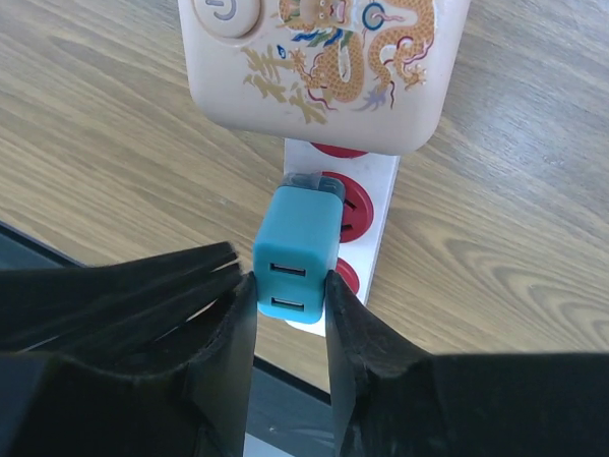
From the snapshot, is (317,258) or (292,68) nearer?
(292,68)

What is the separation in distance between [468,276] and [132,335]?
0.586 feet

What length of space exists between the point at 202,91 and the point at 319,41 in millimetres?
29

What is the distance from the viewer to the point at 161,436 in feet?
0.184

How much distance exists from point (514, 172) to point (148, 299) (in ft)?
0.506

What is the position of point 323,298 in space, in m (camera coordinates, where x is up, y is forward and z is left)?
(-0.025, 0.142, -0.007)

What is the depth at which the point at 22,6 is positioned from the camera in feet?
0.631

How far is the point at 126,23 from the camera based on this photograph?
0.597 feet

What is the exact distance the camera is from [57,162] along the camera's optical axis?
0.840 feet

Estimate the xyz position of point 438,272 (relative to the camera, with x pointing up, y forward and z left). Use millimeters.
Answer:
(-24, 218, -73)

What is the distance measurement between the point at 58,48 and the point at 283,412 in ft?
1.092

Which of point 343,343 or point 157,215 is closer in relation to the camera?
point 343,343

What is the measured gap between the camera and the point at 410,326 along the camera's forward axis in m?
0.252

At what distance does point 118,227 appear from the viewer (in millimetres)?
279

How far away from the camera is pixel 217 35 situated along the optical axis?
8.4 cm

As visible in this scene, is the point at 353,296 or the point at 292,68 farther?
the point at 353,296

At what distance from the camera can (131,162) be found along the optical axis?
0.776 ft
